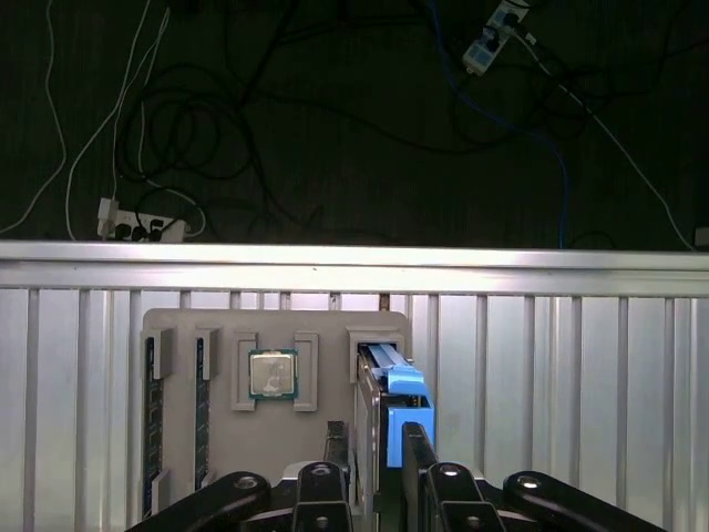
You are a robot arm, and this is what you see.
Operator: To be at the processor chip, must the power strip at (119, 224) go farther from the camera or closer to it?
Robot: closer
Operator: Horizontal position check: is the power strip right or left of the processor chip in the image?
Robot: left
Operator: Does the processor chip span more than 0.6 inches in width? Yes or no?
Robot: yes
Operator: If you start at the processor chip and move toward the power strip in the picture, do you go down or up?
Robot: up
